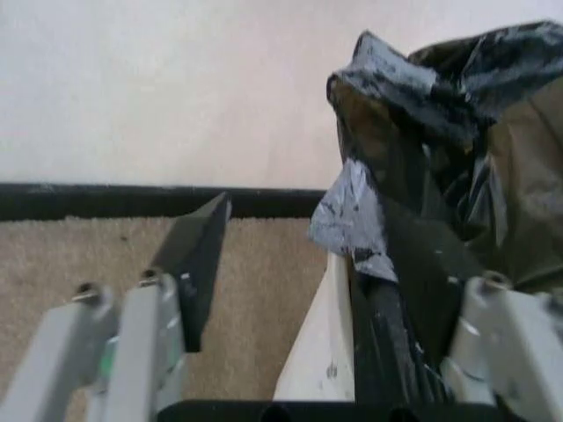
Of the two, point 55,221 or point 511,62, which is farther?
point 55,221

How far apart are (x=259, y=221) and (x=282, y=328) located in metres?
0.15

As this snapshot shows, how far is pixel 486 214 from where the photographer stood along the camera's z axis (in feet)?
0.70

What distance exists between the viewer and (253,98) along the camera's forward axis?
37.4cm

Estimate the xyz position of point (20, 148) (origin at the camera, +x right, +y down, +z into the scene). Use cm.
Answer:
(-31.4, -6.0, 34.2)

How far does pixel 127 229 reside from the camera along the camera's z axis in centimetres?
44.1

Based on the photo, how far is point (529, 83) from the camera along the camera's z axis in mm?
202

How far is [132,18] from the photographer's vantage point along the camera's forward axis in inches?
11.18

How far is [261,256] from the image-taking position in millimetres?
480

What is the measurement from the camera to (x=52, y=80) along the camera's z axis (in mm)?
302

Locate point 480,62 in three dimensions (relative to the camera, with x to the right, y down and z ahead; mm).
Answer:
(146, -82, 205)

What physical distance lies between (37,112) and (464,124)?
0.43 m

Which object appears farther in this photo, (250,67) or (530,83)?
(250,67)

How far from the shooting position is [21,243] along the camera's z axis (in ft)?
1.28

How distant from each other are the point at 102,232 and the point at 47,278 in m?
0.08

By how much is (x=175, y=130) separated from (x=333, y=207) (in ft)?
0.92

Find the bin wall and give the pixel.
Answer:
(322,352)

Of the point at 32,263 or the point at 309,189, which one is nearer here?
the point at 32,263
